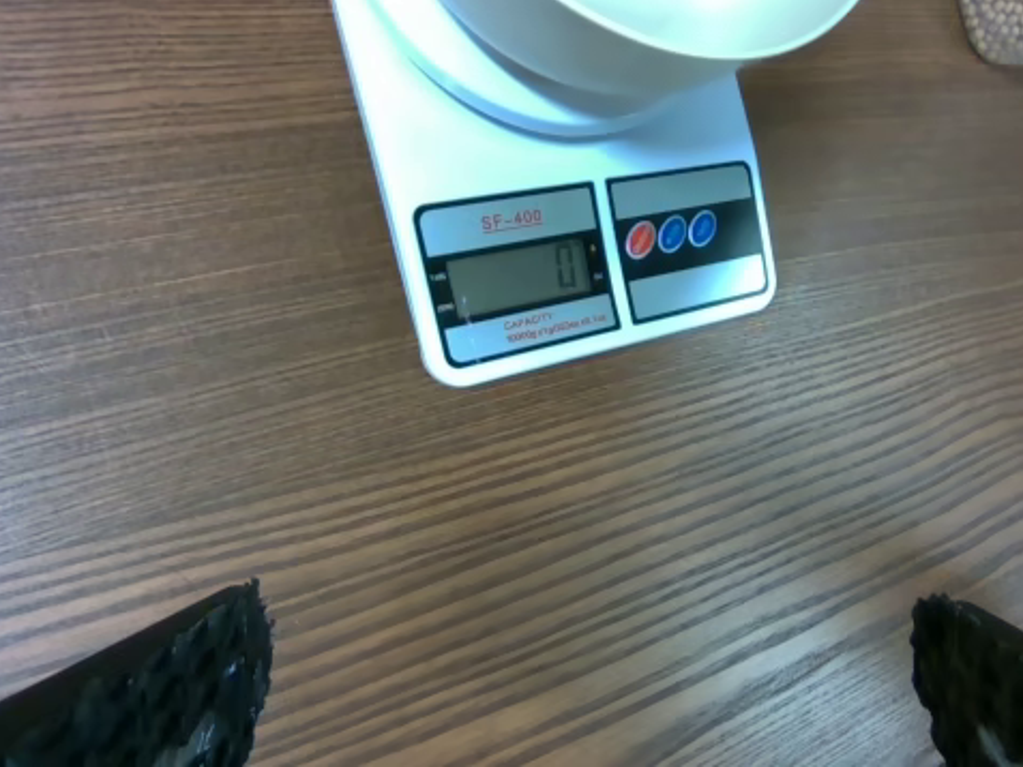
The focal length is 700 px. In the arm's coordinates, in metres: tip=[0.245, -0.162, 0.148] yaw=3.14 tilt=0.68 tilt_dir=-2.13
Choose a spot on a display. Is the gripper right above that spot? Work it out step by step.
Display: at (505, 281)
Going straight down, the gripper lands at: (422, 524)
Offset right in the picture ≈ 0.022 m
Offset up in the picture ≈ 0.085 m
Picture right, in the arm's axes = (cos(yaw), sin(yaw)) = (cos(3.14), sin(3.14)) = (-1.000, 0.002)
Picture up, in the arm's axes = (-sin(yaw), cos(yaw)) = (-0.002, -1.000)
Move = offset right * picture right + offset up * picture up = 0.022 * (-1.000, 0.002) + 0.085 * (-0.002, -1.000) = (-0.022, -0.085) m
Target = tip + move = (0.245, -0.162) + (-0.022, -0.085) = (0.223, -0.247) m
Length of the move = sqrt((-0.022)^2 + (-0.085)^2) = 0.088 m
Lined up (within 0.02 m)? 0.088 >= 0.02, so no
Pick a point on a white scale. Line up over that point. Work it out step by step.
White scale: at (580, 232)
Going straight down, the gripper lands at: (422, 524)
Offset right in the picture ≈ 0.049 m
Offset up in the picture ≈ 0.106 m
Picture right, in the arm's axes = (cos(yaw), sin(yaw)) = (cos(3.14), sin(3.14)) = (-1.000, 0.002)
Picture up, in the arm's axes = (-sin(yaw), cos(yaw)) = (-0.002, -1.000)
Move = offset right * picture right + offset up * picture up = 0.049 * (-1.000, 0.002) + 0.106 * (-0.002, -1.000) = (-0.049, -0.106) m
Target = tip + move = (0.245, -0.162) + (-0.049, -0.106) = (0.196, -0.268) m
Length of the move = sqrt((-0.049)^2 + (-0.106)^2) = 0.117 m
Already lined up (within 0.02 m)? 0.117 >= 0.02, so no
